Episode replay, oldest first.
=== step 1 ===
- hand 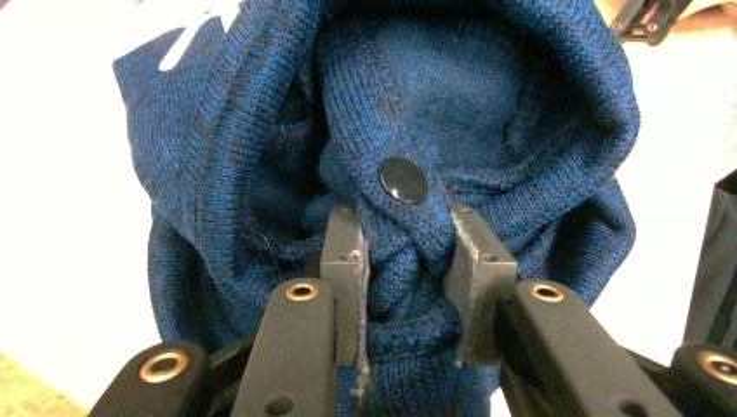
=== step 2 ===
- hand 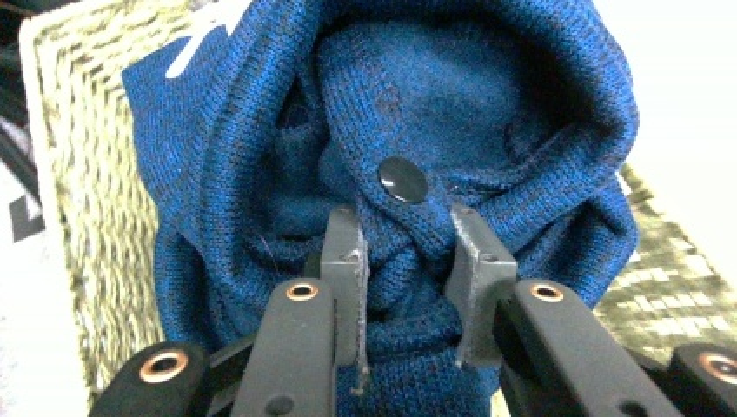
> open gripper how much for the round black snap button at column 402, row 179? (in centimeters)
About 1 centimeter
